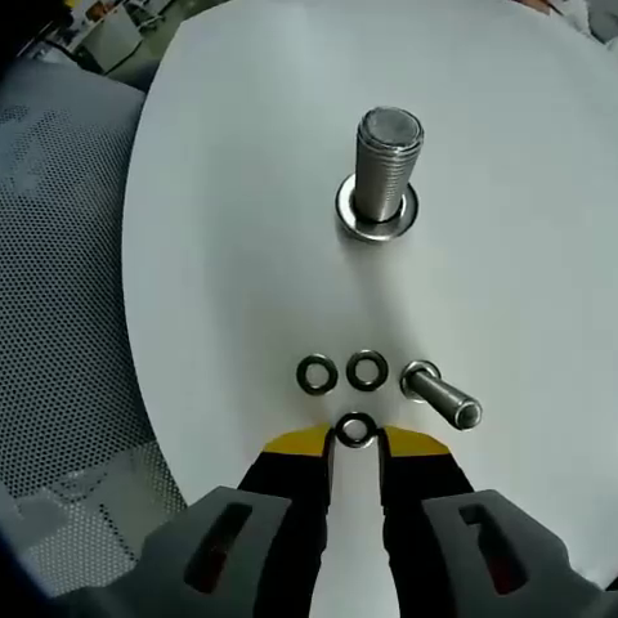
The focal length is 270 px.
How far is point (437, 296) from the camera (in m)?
0.129
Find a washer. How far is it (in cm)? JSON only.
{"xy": [368, 354], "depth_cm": 12.8}
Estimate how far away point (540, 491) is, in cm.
11.8
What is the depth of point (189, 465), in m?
0.126
